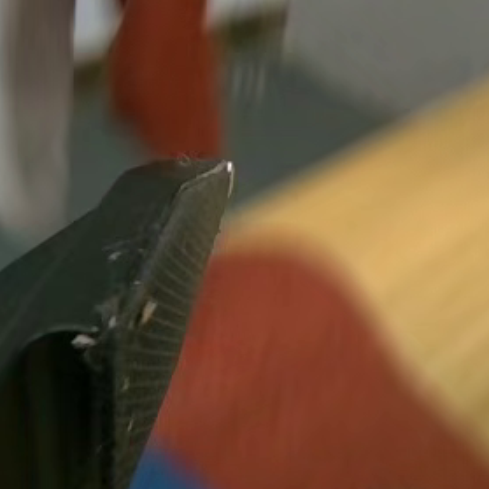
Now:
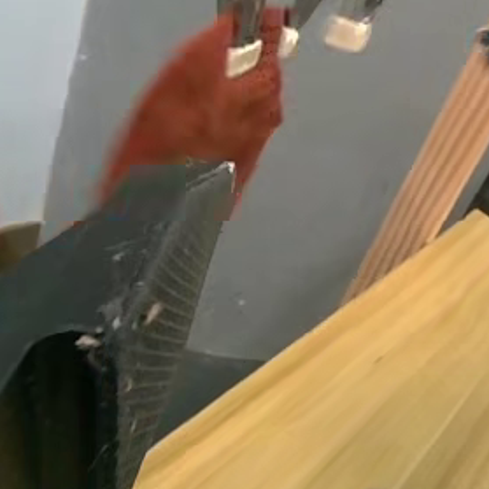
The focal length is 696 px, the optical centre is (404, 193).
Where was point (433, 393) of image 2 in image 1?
out of view
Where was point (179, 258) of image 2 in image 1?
on the gripper
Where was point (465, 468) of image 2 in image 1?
out of view
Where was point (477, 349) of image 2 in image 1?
out of view
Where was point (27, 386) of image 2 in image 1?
on the gripper
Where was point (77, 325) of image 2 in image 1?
on the gripper
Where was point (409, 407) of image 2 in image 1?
out of view
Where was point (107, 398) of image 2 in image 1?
on the gripper
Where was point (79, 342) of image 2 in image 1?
on the gripper
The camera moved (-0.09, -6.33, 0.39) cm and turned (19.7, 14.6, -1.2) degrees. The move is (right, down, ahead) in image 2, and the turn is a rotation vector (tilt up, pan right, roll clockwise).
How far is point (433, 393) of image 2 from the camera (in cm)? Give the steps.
Match in image 1: out of view, so can't triangulate
Estimated depth ≈ 46.2 cm
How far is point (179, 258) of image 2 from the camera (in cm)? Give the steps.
Match in image 1: it moves with the camera, so can't triangulate
Estimated depth ≈ 7.5 cm
